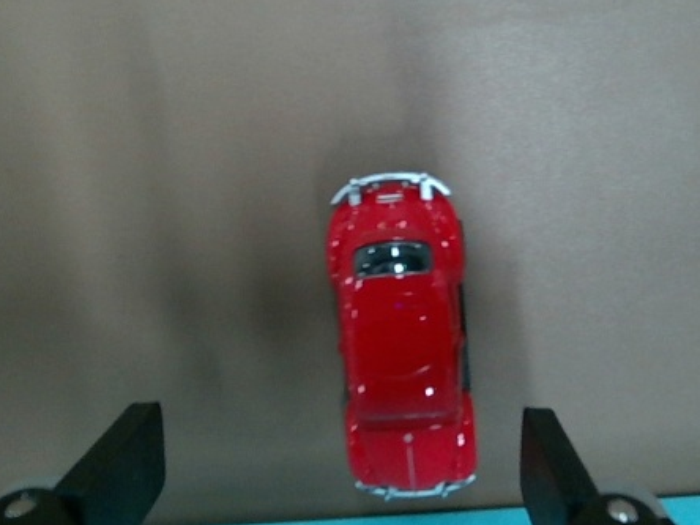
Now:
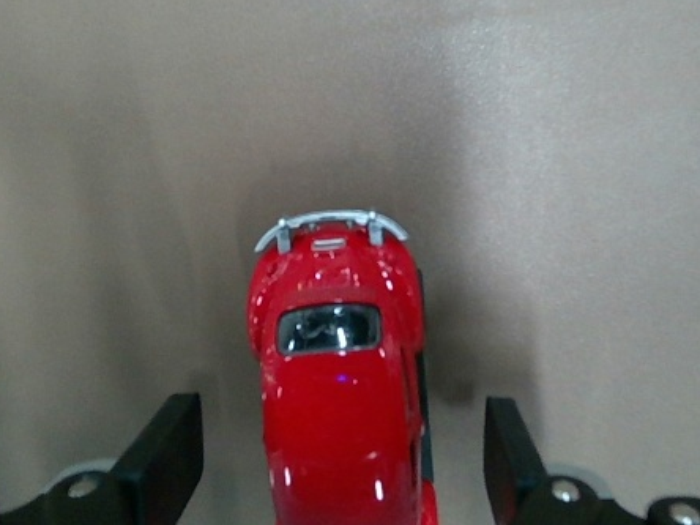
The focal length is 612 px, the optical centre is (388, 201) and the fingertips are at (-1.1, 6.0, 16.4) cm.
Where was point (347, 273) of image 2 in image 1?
[405, 220]
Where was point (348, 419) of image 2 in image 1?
[406, 330]
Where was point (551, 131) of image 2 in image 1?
[565, 110]
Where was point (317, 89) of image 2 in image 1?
[378, 77]
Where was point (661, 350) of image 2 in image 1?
[656, 289]
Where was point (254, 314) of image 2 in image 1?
[333, 250]
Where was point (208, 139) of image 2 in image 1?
[292, 117]
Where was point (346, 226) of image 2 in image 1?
[402, 184]
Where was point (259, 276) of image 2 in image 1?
[335, 222]
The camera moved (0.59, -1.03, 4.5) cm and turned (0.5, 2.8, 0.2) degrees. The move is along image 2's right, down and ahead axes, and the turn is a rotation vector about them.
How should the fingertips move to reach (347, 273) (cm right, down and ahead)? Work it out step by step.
Match in image 1: (405, 220)
Lens distortion: small
With the camera's turn undone = (405, 220) rotated by (-0.5, -2.8, -0.2) degrees = (375, 225)
Disparity in y = 225 - 273 = -48 px
Pixels from centre = 225 - 201 = 24 px
Depth = (focal length * move down - pixels from centre * move ahead) / disparity = (612 * (-1.03) - 24 * 4.5) / (-48) = (-630.36 - 108) / (-48) = -738.36 / (-48) = 15.4 cm
Right of the camera = (x - centre x) * depth / focal length = (347 - 388) * 15.4 / 612 = -1.0 cm
Down from the camera = (y - centre y) * depth / focal length = (273 - 201) * 15.4 / 612 = 1.8 cm
From the fingertips = (right, down, depth) - fingertips = (-1.0, 1.8, 15.4) - (-1.1, 6.0, 16.4) = (0.1, -4.2, -1.0) cm
Is that point where the fingertips would close? no
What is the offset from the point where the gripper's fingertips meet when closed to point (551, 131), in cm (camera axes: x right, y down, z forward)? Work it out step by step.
Match in image 1: (565, 110)
Lens distortion: small
With the camera's turn undone = (565, 110) rotated by (-0.5, -2.8, -0.2) degrees = (533, 116)
Disparity in x = 533 - 551 = -18 px
Pixels from centre = 533 - 388 = 145 px
Depth = (focal length * move right - pixels from centre * move ahead) / disparity = (612 * 0.59 - 145 * 4.5) / (-18) = (361.08 - 652.5) / (-18) = -291.42 / (-18) = 16.2 cm
Right of the camera = (x - centre x) * depth / focal length = (551 - 388) * 16.2 / 612 = 4.3 cm
Down from the camera = (y - centre y) * depth / focal length = (131 - 201) * 16.2 / 612 = -1.9 cm
From the fingertips = (right, down, depth) - fingertips = (4.3, -1.9, 16.2) - (-1.1, 6.0, 16.4) = (5.4, -7.9, -0.2) cm
Is that point where the fingertips would close? no
